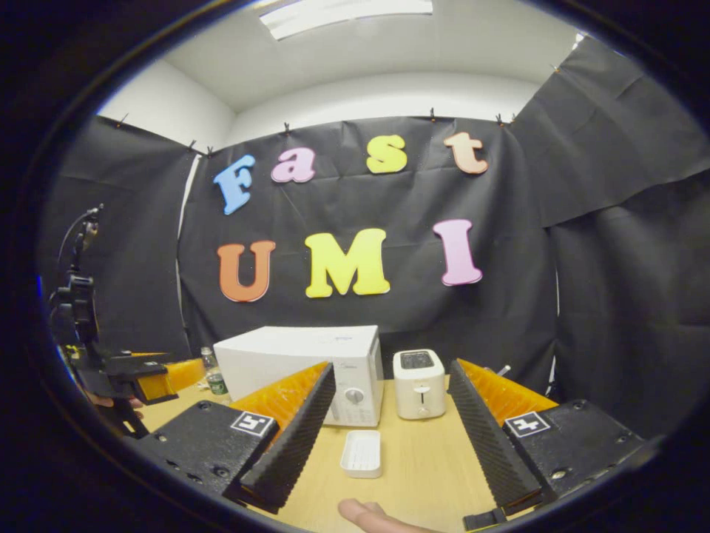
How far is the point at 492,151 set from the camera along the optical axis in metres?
0.882

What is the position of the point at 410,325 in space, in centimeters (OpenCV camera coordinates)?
(21.0, 26.0, 87.4)

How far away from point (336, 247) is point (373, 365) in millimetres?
616

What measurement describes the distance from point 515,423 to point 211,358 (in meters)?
0.708

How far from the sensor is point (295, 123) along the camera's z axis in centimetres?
112.6

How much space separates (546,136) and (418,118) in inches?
26.05

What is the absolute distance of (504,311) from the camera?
0.798 m

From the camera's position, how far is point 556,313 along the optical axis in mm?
715

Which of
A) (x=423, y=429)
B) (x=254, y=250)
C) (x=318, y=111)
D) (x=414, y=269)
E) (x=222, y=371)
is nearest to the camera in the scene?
(x=423, y=429)

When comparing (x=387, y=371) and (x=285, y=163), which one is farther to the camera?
(x=285, y=163)

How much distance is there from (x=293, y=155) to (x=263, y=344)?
3.359 ft

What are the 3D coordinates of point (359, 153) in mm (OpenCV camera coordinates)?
(8, -615, 1022)

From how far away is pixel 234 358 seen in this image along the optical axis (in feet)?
1.619

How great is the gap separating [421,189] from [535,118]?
30.33 inches

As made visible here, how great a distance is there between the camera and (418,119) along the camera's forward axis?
3.260ft

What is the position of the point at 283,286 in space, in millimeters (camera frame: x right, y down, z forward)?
(-311, 98, 992)

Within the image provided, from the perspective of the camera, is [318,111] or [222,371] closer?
[222,371]

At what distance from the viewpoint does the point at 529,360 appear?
730mm

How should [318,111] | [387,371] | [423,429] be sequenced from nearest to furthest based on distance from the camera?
[423,429] → [387,371] → [318,111]

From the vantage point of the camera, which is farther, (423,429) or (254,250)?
(254,250)

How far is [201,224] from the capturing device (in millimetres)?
1002

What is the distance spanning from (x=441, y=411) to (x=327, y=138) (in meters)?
1.365

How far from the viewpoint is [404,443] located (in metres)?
0.376
